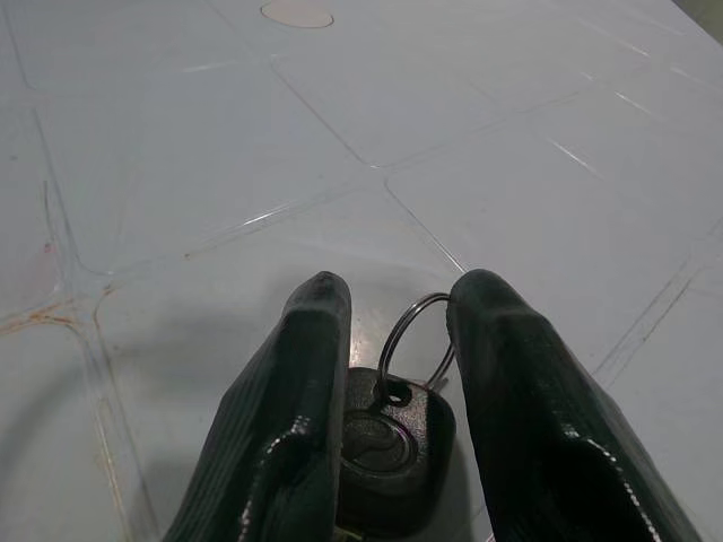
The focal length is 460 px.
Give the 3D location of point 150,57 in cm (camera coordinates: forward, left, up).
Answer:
(22.5, 10.3, 10.1)

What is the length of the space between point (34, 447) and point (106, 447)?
0.045 feet

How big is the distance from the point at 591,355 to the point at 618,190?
10.7 cm

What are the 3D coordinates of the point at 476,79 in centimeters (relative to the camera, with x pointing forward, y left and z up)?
(27.3, -6.9, 10.9)

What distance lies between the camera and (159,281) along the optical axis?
0.422 ft

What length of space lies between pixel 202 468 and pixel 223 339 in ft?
0.20

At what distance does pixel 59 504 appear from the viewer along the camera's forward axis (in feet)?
0.29

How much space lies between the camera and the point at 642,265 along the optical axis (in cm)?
16.8

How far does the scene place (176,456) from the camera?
0.316 feet

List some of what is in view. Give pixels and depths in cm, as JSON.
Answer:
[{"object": "black-headed key", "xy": [389, 435], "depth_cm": 9.5}]

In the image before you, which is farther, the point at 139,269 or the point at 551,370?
the point at 139,269

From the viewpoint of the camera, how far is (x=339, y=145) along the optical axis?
7.69 inches

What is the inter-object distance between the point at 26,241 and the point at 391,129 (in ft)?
0.48

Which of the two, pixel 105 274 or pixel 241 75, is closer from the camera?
pixel 105 274

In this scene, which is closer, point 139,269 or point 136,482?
point 136,482

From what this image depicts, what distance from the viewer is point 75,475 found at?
0.09m

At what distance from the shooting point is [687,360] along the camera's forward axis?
13.8 cm

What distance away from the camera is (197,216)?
150 mm
